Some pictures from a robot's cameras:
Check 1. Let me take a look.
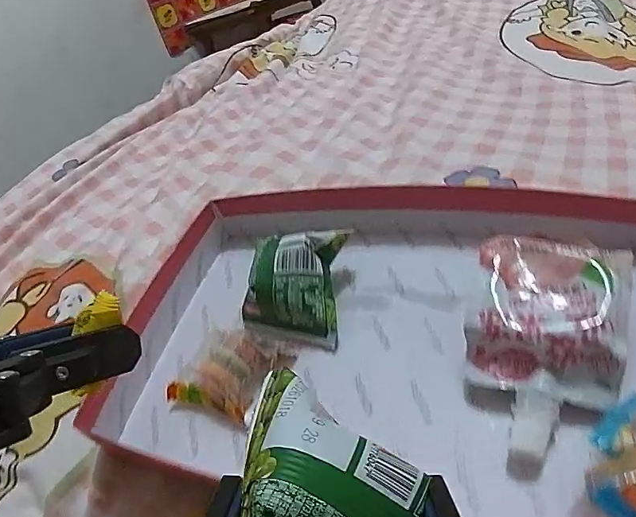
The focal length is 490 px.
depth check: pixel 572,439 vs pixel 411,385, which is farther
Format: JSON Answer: {"value": "pixel 411,385"}
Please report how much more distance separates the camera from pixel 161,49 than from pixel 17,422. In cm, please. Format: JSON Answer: {"value_cm": 187.4}
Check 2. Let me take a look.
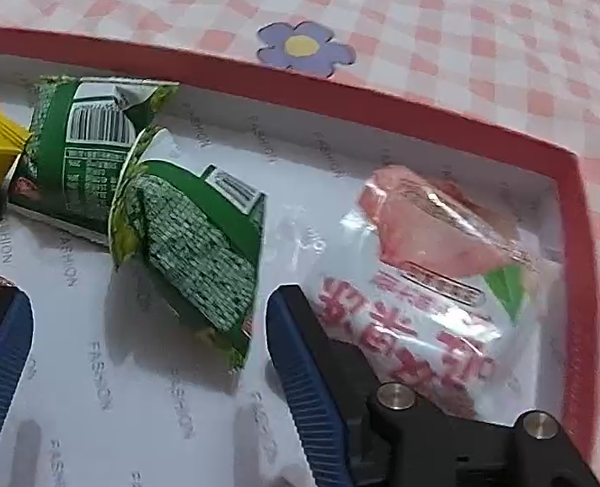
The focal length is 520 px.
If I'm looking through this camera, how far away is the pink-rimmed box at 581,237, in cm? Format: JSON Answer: {"value_cm": 16.9}
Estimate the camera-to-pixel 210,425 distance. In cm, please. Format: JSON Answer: {"value_cm": 15.0}
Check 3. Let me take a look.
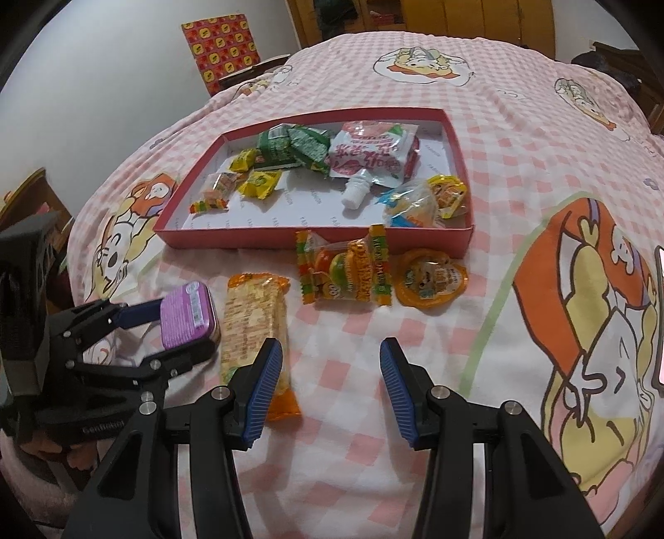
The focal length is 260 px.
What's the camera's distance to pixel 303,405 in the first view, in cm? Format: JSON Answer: {"value_cm": 11.0}
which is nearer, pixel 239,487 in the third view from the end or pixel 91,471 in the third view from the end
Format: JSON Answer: {"value": "pixel 239,487 in the third view from the end"}
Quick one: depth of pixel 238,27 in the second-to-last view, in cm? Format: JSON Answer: {"value_cm": 25.0}
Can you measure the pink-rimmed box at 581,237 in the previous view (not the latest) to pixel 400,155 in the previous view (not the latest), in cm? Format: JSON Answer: {"value_cm": 7.8}
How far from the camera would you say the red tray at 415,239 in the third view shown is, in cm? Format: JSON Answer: {"value_cm": 14.9}
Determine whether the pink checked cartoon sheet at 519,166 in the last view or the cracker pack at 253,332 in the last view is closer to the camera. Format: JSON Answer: {"value": "cracker pack"}
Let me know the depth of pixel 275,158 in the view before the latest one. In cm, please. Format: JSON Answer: {"value_cm": 19.7}
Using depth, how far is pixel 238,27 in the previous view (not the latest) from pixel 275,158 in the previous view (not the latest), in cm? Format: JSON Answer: {"value_cm": 9.7}
